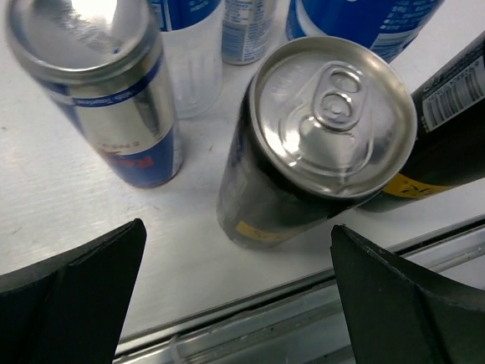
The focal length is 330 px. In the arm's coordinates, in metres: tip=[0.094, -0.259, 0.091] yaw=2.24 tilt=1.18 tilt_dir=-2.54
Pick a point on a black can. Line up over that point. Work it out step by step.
Black can: pixel (467, 104)
Spot straight below the gripper: (222, 251)
Gap right in the picture ≈ 0.086 m
Gap up in the picture ≈ 0.046 m
Picture right, in the arm's axes = (cos(yaw), sin(yaw)) = (cos(2.24), sin(2.24)) = (-0.620, 0.784)
Picture up, in the arm's axes = (-sin(yaw), cos(yaw)) = (-0.784, -0.620)
Move = gap right * picture right + gap up * picture up = 0.086 * (-0.620, 0.784) + 0.046 * (-0.784, -0.620) = (-0.089, 0.039) m
New position = tip + move = (0.094, -0.259) + (-0.089, 0.039) = (0.005, -0.220) m
Distance to move = sqrt((-0.089)^2 + 0.039^2) = 0.097 m
Already lined up (within 0.02 m)? 0.097 >= 0.02, so no
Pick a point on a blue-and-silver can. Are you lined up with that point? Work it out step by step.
Blue-and-silver can: pixel (381, 20)
Spot straight below the gripper: (222, 251)
Gap right in the picture ≈ 0.049 m
Gap up in the picture ≈ 0.075 m
Picture right, in the arm's axes = (cos(yaw), sin(yaw)) = (cos(2.24), sin(2.24)) = (-0.620, 0.784)
Picture up, in the arm's axes = (-sin(yaw), cos(yaw)) = (-0.784, -0.620)
Move = gap right * picture right + gap up * picture up = 0.049 * (-0.620, 0.784) + 0.075 * (-0.784, -0.620) = (-0.089, -0.008) m
New position = tip + move = (0.094, -0.259) + (-0.089, -0.008) = (0.005, -0.267) m
Distance to move = sqrt((-0.089)^2 + (-0.008)^2) = 0.089 m
Lined up (within 0.02 m)? 0.089 >= 0.02, so no
